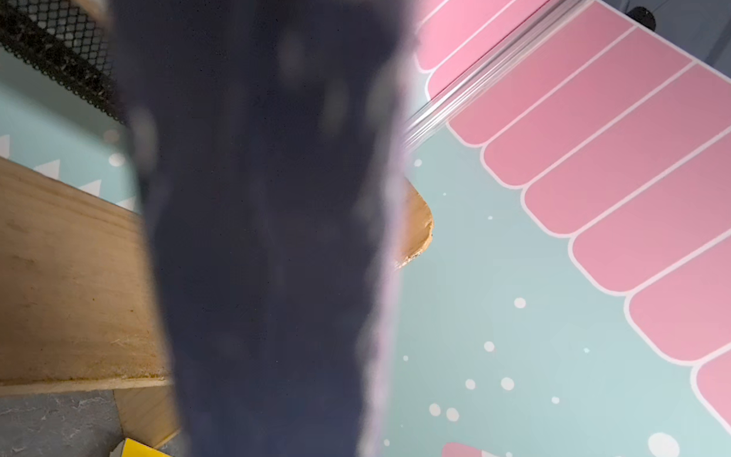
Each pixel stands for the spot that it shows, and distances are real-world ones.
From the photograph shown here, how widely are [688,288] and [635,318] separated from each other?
7.3 centimetres

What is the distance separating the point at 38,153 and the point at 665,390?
2.827 ft

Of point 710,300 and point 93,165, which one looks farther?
point 710,300

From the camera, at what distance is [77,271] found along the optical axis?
0.938 feet

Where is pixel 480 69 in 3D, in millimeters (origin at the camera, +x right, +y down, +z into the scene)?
(202, -274, 800)

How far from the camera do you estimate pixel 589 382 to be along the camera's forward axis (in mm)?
623

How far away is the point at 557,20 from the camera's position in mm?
799

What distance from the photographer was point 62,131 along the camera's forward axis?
1.395 ft

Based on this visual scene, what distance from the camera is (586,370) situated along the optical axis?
2.063 ft

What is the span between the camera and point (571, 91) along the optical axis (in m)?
0.760

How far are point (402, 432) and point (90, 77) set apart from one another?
0.648m

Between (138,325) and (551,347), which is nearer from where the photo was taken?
(138,325)

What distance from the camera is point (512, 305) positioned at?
2.241 ft

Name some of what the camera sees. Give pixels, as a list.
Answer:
- book [272, 275]

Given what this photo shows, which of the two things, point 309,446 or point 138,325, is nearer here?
point 309,446

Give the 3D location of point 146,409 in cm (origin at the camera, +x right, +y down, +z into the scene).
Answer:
(-29.4, 22.7, 47.2)

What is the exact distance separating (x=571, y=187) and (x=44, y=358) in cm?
73.6

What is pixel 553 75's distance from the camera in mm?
781
